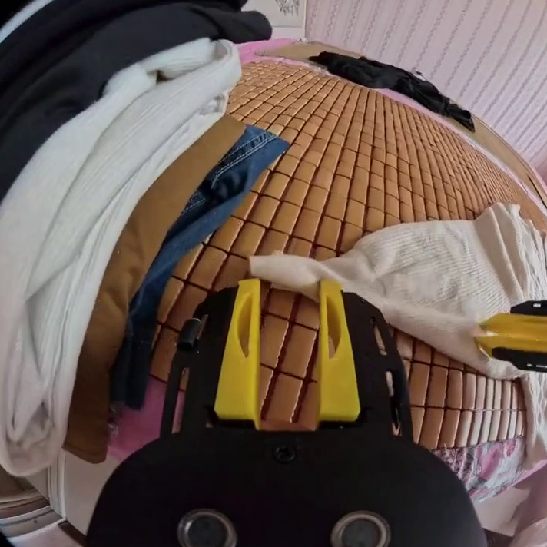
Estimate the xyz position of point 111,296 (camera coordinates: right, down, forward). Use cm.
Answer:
(-10.1, 1.3, 11.2)

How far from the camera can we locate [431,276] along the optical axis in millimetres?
188

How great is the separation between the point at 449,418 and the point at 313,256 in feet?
0.719

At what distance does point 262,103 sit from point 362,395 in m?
0.460

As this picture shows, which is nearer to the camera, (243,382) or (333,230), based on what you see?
(243,382)

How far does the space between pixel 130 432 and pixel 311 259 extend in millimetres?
225

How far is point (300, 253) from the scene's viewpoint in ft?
0.678

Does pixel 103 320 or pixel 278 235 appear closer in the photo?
pixel 103 320

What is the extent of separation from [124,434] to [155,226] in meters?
0.168

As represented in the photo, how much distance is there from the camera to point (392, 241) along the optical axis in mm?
199

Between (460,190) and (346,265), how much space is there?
355 mm

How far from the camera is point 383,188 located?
261 millimetres

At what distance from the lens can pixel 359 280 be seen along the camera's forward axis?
182mm

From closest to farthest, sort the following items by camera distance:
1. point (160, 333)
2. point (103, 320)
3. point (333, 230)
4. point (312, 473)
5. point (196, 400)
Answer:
point (312, 473)
point (196, 400)
point (103, 320)
point (160, 333)
point (333, 230)

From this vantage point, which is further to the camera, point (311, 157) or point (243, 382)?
point (311, 157)

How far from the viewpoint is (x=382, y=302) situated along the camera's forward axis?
173mm

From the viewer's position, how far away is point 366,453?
0.132 ft

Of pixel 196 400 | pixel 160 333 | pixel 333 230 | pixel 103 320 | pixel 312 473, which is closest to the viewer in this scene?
pixel 312 473

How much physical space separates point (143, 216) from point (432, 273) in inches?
10.27

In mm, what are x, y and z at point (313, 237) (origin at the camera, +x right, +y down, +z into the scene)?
(40, -37, 215)

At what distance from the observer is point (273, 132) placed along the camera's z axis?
292mm

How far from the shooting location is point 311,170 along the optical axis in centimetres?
26.0

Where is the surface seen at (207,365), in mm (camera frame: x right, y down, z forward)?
(-25, 34, 74)
